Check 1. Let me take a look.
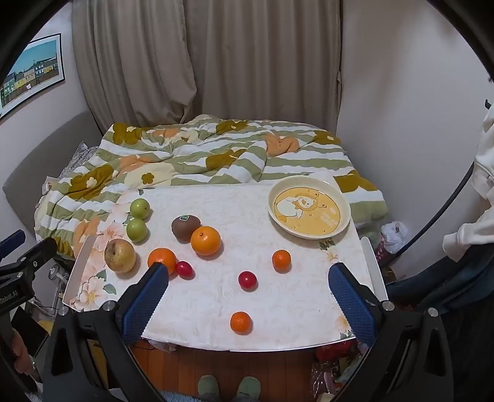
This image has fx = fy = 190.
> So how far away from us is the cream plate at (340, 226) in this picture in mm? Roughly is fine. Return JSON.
{"answer_mm": 372}
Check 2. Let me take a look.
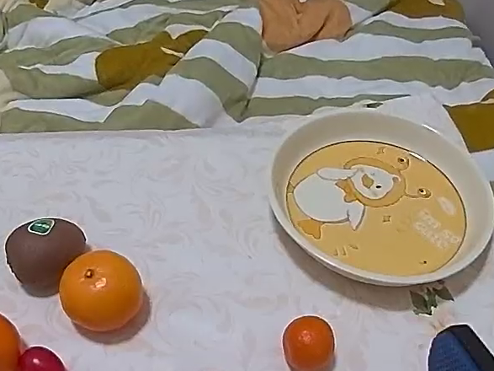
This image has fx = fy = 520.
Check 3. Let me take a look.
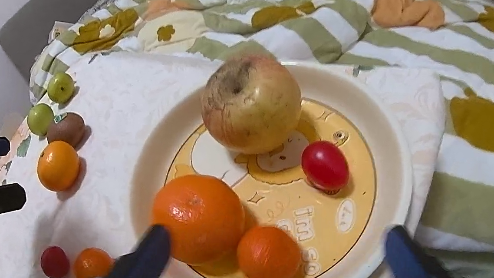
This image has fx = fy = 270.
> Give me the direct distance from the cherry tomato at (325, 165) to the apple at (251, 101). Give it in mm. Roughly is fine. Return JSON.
{"answer_mm": 60}
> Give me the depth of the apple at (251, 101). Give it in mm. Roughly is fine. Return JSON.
{"answer_mm": 159}
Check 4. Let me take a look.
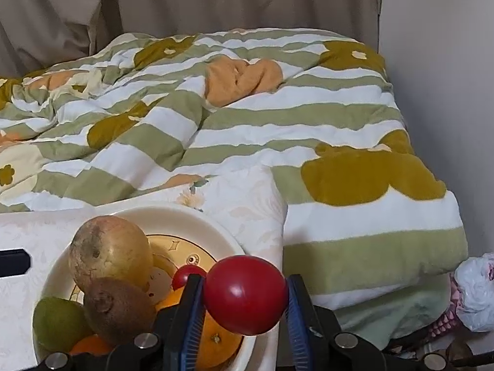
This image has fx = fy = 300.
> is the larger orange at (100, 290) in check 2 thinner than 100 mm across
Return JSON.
{"answer": true}
